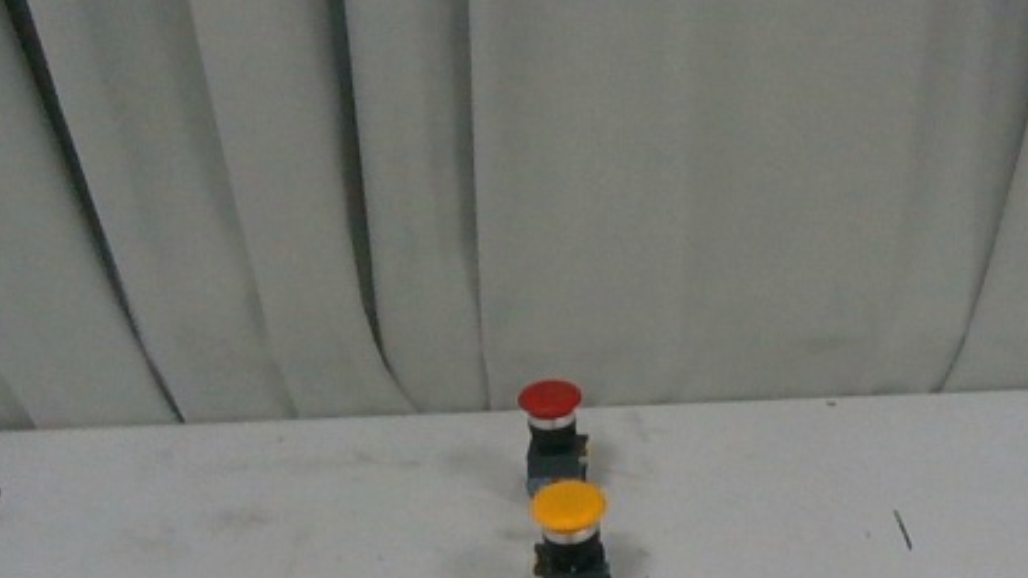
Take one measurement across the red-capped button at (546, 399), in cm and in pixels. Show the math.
Real span ≈ 3.6 cm
Edge pixels: (518, 399), (579, 399)
Span in pixels = 579 − 518 = 61 px
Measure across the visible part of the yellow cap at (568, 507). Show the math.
Real span ≈ 3.5 cm
Edge pixels: (533, 507), (603, 507)
Span in pixels = 603 − 533 = 70 px
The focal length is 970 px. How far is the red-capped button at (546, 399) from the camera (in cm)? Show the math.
Distance = focal length × real span ÷ span in pixels = 970 × 3.6 ÷ 61 = 57.2 cm
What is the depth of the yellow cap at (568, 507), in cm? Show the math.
Distance = focal length × real span ÷ span in pixels = 970 × 3.5 ÷ 70 = 48.5 cm
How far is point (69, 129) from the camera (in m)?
0.568
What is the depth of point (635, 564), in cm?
55.8
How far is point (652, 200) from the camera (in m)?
0.605
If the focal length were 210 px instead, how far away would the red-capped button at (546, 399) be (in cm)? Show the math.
Distance = focal length × real span ÷ span in pixels = 210 × 3.6 ÷ 61 = 12.4 cm
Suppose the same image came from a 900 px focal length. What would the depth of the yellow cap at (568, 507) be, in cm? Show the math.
Distance = focal length × real span ÷ span in pixels = 900 × 3.5 ÷ 70 = 45.0 cm
